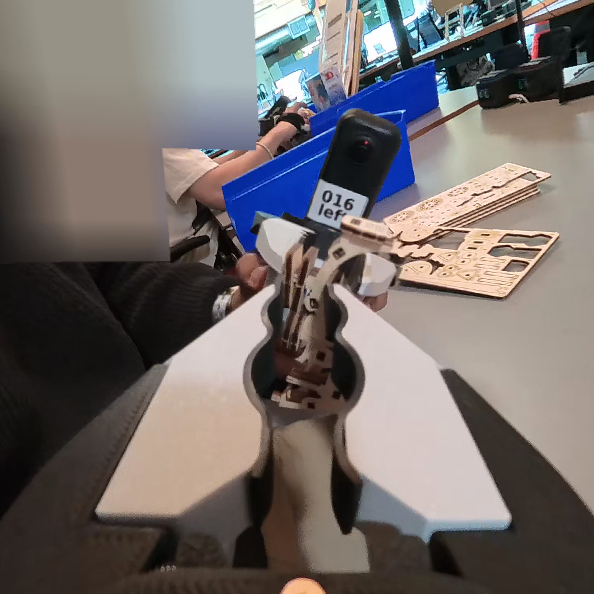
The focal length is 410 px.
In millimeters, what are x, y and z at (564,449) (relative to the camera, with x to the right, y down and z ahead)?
(130, 75, 191)

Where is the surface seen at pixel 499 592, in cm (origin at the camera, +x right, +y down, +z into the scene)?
(2.7, 4.0, 5.1)

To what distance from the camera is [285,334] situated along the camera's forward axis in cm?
15.3

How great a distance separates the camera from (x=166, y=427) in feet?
0.25

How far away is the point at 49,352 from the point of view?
0.26 metres

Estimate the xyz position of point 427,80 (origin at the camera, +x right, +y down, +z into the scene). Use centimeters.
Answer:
(32.4, -52.3, 103.9)

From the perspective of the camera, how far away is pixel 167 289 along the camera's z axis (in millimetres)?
368

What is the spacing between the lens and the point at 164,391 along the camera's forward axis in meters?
0.09

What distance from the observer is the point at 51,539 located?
5.9 centimetres

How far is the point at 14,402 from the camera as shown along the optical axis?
0.21 metres

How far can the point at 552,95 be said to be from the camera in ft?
2.38

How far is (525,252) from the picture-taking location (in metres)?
0.35
